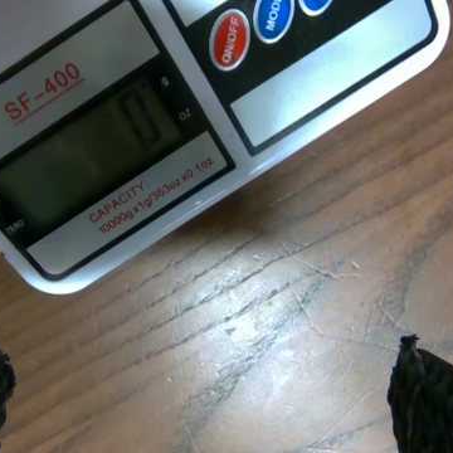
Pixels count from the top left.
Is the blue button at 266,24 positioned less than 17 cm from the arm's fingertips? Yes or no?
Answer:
Yes
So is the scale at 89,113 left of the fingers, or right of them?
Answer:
Left
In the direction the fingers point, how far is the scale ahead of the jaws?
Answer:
4.5 cm
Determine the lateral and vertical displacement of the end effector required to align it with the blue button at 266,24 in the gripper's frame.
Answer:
1.8 cm right and 7.3 cm up
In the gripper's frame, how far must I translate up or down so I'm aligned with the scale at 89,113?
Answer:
5.0 cm up
